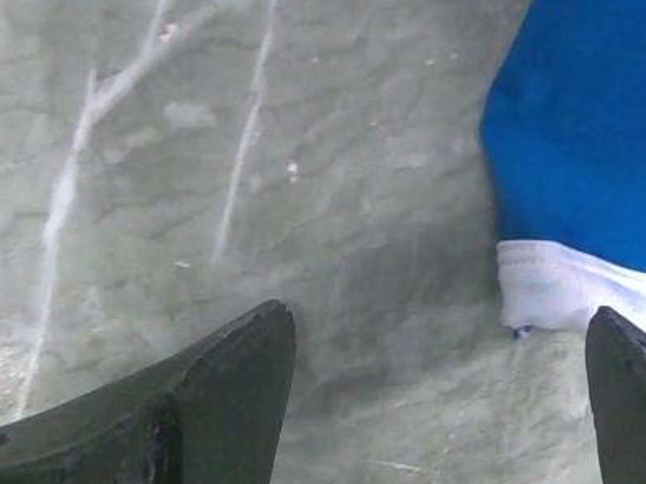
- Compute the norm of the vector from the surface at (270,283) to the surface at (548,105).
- 7.3 centimeters
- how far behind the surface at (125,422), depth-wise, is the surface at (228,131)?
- 5.9 centimeters
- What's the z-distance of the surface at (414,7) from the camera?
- 15.0 centimeters
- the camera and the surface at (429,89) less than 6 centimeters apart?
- No
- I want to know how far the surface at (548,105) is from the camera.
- 15.1 centimeters
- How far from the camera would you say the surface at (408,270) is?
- 16.4 centimeters
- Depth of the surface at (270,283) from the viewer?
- 15.9 centimeters
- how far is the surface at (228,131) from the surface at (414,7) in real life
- 4.7 centimeters
